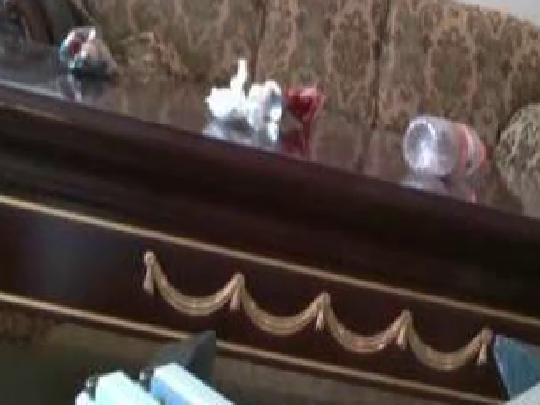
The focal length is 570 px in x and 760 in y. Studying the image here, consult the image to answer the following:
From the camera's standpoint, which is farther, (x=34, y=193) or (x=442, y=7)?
(x=442, y=7)

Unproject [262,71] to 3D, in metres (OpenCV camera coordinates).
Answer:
(-0.025, -0.410, 2.336)

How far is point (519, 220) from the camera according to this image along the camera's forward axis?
68.8 cm

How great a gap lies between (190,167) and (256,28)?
1828mm

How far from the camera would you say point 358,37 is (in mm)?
2428

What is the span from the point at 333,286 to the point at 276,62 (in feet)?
5.820

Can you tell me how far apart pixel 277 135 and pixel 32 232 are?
1.058ft

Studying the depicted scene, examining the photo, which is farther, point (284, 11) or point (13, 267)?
point (284, 11)

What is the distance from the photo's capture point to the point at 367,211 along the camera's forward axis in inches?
27.11

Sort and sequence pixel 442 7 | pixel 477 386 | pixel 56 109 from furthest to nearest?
pixel 442 7 → pixel 477 386 → pixel 56 109

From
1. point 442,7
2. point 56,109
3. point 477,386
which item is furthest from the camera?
point 442,7

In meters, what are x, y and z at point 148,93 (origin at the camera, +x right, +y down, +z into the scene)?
(-0.184, -0.127, 0.890)

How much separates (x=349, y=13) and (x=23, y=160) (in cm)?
193.2

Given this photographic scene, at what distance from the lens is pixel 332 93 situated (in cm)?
231.3

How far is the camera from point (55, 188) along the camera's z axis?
719mm

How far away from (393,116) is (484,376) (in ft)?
5.450

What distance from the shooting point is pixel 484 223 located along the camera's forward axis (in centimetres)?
68.4

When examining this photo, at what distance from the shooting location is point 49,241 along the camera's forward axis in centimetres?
73.1

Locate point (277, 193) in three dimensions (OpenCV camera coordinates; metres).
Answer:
(0.012, -0.009, 0.691)

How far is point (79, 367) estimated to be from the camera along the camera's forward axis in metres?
1.301

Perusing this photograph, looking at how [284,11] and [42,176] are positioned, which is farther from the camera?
[284,11]

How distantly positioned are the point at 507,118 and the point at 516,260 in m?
1.882

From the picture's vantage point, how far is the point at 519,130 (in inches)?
88.68
